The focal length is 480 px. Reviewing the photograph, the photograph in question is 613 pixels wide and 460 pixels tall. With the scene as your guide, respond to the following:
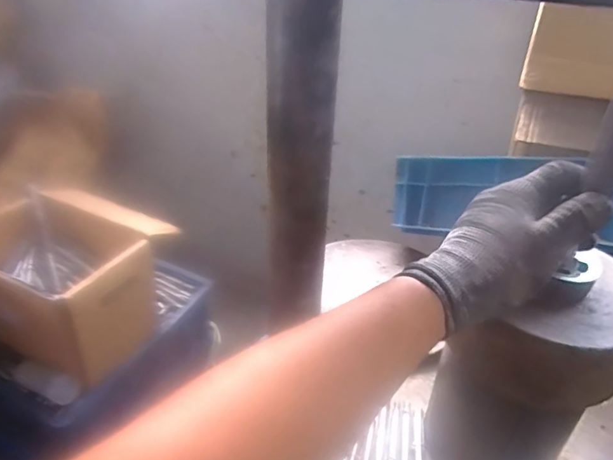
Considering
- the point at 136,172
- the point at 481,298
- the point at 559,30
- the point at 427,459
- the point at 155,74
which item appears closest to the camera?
the point at 481,298

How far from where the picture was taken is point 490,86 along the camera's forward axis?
889 mm

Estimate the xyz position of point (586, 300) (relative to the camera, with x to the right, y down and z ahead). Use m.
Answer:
(0.216, 0.054, 0.388)

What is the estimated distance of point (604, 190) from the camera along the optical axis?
347 mm

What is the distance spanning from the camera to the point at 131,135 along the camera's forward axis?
1.127 meters

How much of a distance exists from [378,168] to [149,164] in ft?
1.870

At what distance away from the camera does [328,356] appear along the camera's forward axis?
10.74 inches

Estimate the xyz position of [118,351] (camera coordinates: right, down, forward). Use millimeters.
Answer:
(-309, 199, 767)

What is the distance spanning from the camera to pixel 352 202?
1.165 metres

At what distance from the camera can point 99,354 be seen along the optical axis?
0.728 m

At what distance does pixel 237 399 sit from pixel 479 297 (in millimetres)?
178

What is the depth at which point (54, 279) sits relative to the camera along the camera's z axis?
812 mm

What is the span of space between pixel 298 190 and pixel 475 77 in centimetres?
60.6

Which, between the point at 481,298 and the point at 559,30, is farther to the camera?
the point at 559,30

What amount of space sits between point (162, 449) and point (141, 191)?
1109 millimetres

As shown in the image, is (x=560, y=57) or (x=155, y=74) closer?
(x=560, y=57)

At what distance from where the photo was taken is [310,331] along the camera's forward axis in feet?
0.942

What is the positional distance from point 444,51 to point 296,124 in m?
0.627

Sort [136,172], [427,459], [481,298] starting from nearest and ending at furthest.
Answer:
[481,298]
[427,459]
[136,172]

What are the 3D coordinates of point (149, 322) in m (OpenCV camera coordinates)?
(-0.273, 0.161, 0.816)

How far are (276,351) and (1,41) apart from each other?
129.4 centimetres

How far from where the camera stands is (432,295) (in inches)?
12.47

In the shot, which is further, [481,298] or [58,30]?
[58,30]
